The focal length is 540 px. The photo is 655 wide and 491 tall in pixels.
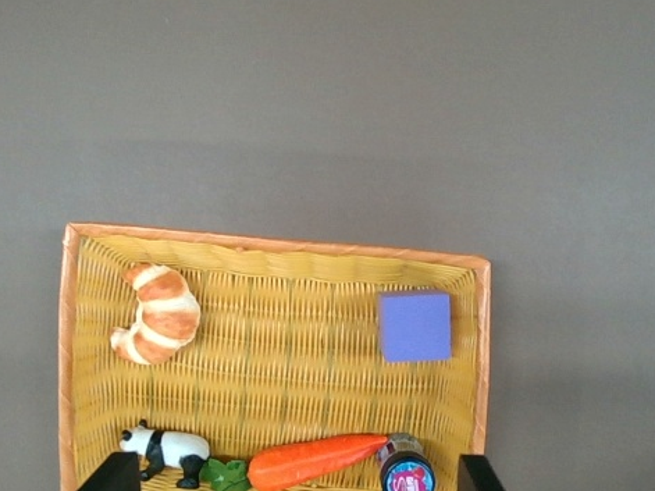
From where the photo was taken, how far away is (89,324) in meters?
0.522

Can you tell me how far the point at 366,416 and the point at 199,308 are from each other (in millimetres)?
203

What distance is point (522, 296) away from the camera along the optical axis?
1.816 feet

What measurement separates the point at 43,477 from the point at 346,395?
1.104 ft

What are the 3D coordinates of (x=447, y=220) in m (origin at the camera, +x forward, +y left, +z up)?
(0.556, -0.123, 0.025)

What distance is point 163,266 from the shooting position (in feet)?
1.744

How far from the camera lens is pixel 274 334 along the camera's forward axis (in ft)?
1.807

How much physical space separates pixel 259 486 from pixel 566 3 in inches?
22.57

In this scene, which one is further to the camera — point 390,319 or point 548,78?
point 548,78

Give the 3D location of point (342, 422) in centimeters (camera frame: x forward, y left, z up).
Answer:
(54.7, -1.6, -18.3)

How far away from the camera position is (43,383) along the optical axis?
560mm

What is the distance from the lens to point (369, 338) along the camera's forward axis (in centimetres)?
54.8

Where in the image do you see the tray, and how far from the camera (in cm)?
(287, 347), 55.0 cm

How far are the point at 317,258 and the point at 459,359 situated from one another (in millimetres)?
168

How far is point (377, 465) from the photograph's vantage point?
541mm

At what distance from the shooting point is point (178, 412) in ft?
1.806

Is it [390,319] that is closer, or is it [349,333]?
[390,319]
